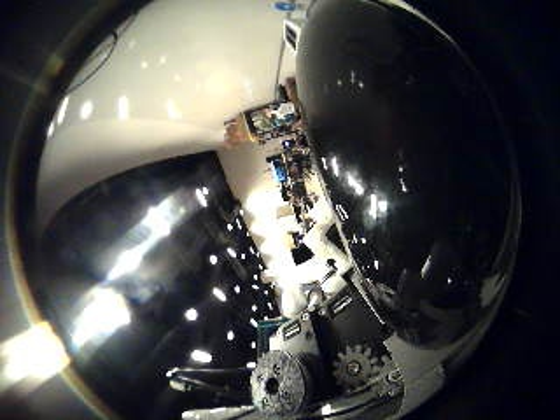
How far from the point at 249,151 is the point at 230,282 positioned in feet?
16.581

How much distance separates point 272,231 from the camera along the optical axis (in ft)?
19.996

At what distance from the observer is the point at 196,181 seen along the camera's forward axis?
156.26 inches

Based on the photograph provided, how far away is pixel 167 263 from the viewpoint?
7.496 feet

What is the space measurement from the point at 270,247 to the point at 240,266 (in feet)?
5.898

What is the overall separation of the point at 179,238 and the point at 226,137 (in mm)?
2704

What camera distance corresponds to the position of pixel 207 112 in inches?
53.70

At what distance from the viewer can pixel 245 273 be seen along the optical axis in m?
5.188

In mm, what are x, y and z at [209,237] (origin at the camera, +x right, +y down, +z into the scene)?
(-2226, 973, 3924)

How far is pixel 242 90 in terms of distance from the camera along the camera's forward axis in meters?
1.090

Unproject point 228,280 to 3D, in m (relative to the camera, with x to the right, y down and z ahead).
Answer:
(-1.744, 2.584, 4.097)

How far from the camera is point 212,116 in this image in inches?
61.22

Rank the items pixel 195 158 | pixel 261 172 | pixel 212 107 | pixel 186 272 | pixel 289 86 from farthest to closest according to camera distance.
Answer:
pixel 261 172, pixel 195 158, pixel 186 272, pixel 212 107, pixel 289 86

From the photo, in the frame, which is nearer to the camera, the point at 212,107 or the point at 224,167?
the point at 212,107

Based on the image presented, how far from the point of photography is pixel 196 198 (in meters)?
3.819

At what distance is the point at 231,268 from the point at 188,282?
200.4cm

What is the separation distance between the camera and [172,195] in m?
2.937

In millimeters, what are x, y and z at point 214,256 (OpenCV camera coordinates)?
(-2061, 1596, 3876)

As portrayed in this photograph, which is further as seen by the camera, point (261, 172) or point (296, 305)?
point (261, 172)

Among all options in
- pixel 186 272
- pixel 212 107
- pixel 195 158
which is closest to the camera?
pixel 212 107

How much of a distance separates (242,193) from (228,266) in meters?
3.162

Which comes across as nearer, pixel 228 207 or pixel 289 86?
pixel 289 86

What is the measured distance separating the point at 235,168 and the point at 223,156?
80.9 cm
